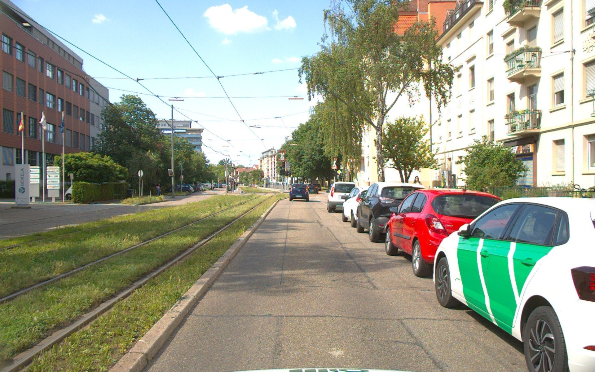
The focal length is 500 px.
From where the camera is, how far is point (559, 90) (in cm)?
2614

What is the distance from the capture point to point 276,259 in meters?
9.95

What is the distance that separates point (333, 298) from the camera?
6.58m

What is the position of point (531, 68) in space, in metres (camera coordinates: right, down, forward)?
(12.66, -6.02, 27.71)

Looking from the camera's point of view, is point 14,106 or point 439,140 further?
point 14,106

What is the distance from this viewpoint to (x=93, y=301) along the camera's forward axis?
637 cm

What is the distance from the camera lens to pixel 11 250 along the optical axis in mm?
11851

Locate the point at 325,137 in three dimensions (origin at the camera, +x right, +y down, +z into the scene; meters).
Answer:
(1.88, -3.50, 40.15)

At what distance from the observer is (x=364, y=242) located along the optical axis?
1330 cm

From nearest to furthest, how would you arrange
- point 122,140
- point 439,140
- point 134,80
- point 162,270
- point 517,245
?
point 517,245 → point 162,270 → point 134,80 → point 439,140 → point 122,140

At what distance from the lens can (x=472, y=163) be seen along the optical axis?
23406mm

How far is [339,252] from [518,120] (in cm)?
2184

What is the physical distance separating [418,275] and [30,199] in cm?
3253

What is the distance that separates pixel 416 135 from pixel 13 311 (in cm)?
3892

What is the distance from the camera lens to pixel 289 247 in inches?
468

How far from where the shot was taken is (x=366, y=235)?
592 inches

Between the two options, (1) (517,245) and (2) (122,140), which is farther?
(2) (122,140)

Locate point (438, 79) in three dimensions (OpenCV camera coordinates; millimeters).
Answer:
(6613, -4788, 24389)

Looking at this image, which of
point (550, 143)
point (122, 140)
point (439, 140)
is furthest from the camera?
point (122, 140)

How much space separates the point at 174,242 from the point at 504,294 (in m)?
9.24

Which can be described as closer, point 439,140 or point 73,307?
point 73,307

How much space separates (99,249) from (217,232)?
17.5 ft

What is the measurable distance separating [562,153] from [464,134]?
14442 millimetres
